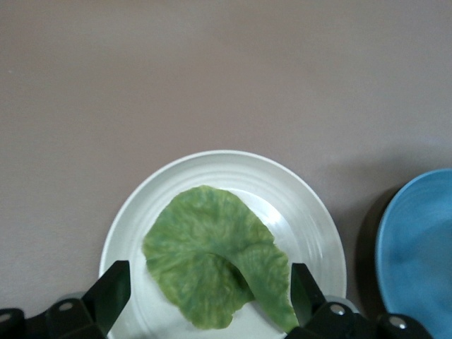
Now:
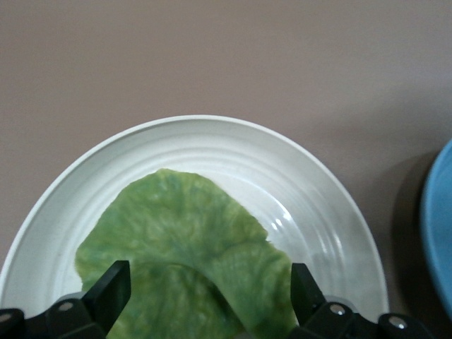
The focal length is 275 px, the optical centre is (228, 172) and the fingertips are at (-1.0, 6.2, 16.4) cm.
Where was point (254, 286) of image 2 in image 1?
[263, 272]
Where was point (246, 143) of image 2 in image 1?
[264, 172]
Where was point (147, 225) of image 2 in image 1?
[193, 225]
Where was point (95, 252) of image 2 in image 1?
[157, 240]
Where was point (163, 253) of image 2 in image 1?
[203, 245]
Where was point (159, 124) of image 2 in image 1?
[205, 154]
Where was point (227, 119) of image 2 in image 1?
[254, 155]
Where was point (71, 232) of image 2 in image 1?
[139, 225]
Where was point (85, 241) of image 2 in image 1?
[150, 232]
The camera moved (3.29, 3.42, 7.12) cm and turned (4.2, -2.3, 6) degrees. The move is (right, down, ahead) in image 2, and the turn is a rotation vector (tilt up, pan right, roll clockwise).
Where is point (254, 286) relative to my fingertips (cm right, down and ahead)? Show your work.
In image 1: (263, 272)
Lens distortion: small
Without the rotation = (263, 272) rotated by (-4.2, 2.3, -6) degrees = (287, 291)
Shift in x = 287 − 254 = 33 px
Pixels from centre = 287 − 228 = 59 px
Depth = (focal length × move right − pixels from centre × move ahead) ÷ shift = (275 × 3.29 − 59 × 7.12) ÷ 33 = (904.75 − 420.08) ÷ 33 = 484.67 ÷ 33 = 14.7 cm
Right of the camera = (x − centre x) × depth ÷ focal length = (254 − 228) × 14.7 ÷ 275 = 1.4 cm
Down from the camera = (y − centre y) × depth ÷ focal length = (286 − 172) × 14.7 ÷ 275 = 6.1 cm
Offset = (right, down, depth) − fingertips = (1.4, 6.1, 14.7) − (-1.0, 6.2, 16.4) = (2.4, -0.1, -1.7) cm
Between the fingers? maybe
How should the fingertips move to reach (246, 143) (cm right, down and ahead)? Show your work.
In image 1: (264, 172)
Lens distortion: small
Without the rotation = (264, 172) rotated by (-4.2, 2.3, -6) degrees = (276, 188)
Shift in y = 188 − 143 = 45 px
Pixels from centre = 188 − 172 = 16 px
Depth = (focal length × move down − pixels from centre × move ahead) ÷ shift = (275 × 3.42 − 16 × 7.12) ÷ 45 = (940.5 − 113.92) ÷ 45 = 826.58 ÷ 45 = 18.4 cm
Right of the camera = (x − centre x) × depth ÷ focal length = (246 − 228) × 18.4 ÷ 275 = 1.2 cm
Down from the camera = (y − centre y) × depth ÷ focal length = (143 − 172) × 18.4 ÷ 275 = -1.9 cm
Offset = (right, down, depth) − fingertips = (1.2, -1.9, 18.4) − (-1.0, 6.2, 16.4) = (2.2, -8.1, 2.0) cm
Between the fingers? no
